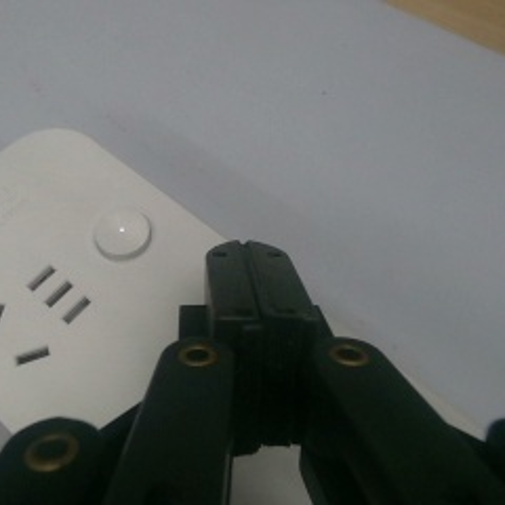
From the camera's angle, does the round button at (x=123, y=226) head right if it's pushed away from the power strip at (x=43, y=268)? Answer: yes
For someone behind the camera facing the same way, is the round button at (x=123, y=226) on their left-hand side? Answer: yes
Which side of the frame should the arm head for if it wants to avoid the power strip: right or left? Answer: right
